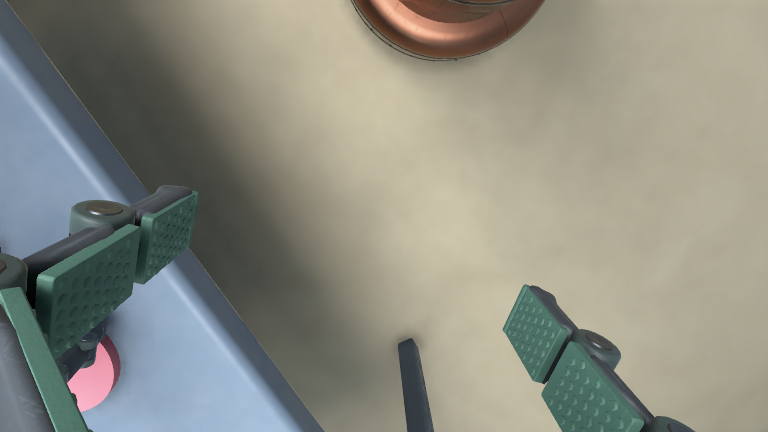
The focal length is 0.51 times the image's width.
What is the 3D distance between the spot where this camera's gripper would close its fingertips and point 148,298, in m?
0.29

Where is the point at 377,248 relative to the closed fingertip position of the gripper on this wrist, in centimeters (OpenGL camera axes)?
(-1.2, -8.3, -111.4)

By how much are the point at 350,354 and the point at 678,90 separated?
4.304 feet

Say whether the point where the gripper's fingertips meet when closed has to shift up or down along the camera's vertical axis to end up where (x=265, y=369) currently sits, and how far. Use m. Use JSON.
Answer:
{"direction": "down", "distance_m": 0.141}

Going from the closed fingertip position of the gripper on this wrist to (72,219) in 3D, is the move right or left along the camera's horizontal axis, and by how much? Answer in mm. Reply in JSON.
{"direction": "left", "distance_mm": 78}

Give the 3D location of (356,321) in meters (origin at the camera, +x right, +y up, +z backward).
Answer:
(-0.094, -0.359, -1.366)

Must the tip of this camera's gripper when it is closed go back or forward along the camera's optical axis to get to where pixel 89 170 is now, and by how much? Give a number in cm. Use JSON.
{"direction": "forward", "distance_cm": 16.2}

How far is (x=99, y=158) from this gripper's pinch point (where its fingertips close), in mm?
296

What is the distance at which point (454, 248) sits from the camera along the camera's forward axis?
1.29 meters

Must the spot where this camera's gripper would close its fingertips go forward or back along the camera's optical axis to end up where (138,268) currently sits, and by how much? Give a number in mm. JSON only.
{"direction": "back", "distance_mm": 40}

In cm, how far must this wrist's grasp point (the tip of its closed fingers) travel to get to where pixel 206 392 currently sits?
33.0

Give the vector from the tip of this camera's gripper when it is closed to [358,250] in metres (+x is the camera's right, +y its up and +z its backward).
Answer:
(-0.072, -0.089, -1.114)

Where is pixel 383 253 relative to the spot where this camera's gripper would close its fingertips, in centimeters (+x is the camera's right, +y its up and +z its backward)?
(0.8, -10.0, -112.1)

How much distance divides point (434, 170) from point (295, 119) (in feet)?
1.42

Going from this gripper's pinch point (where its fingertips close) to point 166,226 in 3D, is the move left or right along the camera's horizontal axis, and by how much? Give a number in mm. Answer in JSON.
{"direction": "left", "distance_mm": 63}

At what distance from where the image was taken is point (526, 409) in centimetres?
151.7

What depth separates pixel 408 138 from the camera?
117.6cm

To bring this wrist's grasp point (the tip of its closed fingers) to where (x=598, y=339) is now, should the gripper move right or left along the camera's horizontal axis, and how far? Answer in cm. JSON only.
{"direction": "right", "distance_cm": 8.5}

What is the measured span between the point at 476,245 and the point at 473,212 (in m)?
0.11

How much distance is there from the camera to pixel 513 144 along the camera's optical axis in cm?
119.4
